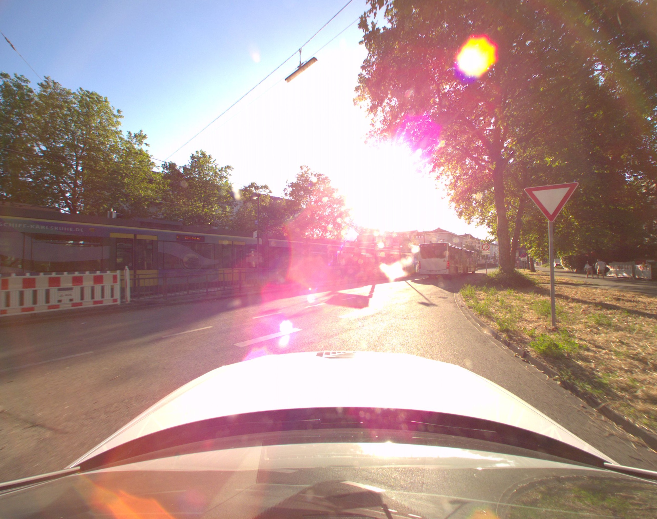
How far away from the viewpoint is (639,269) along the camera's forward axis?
1844cm

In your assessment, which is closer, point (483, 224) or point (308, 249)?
point (308, 249)

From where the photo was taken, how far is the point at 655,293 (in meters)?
10.2

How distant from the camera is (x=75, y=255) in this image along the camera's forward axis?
341 inches

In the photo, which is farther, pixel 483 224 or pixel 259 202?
pixel 483 224

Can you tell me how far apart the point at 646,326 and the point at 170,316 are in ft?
35.4

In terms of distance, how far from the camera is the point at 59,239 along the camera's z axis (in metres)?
9.87

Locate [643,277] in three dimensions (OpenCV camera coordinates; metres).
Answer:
(22.75, 1.37, 17.98)

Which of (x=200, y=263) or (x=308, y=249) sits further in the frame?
(x=308, y=249)

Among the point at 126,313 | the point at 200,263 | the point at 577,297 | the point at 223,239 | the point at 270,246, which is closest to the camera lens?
the point at 126,313

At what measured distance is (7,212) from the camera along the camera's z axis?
7697 millimetres

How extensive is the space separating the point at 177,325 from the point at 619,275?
104 feet

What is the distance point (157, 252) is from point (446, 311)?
11570 millimetres

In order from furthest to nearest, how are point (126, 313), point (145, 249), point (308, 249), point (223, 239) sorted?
point (308, 249) > point (223, 239) > point (145, 249) > point (126, 313)

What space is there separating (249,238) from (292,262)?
342 cm

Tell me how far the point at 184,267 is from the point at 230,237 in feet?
9.03

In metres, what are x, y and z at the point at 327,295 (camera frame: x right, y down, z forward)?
(-0.25, 1.63, 10.90)

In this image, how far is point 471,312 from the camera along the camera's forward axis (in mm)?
6820

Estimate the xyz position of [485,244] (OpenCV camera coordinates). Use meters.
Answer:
(12.72, -1.16, 20.56)

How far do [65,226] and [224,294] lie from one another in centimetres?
569

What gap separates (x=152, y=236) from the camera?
10474 mm

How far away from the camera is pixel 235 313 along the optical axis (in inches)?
283

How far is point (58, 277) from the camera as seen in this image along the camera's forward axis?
8.32m
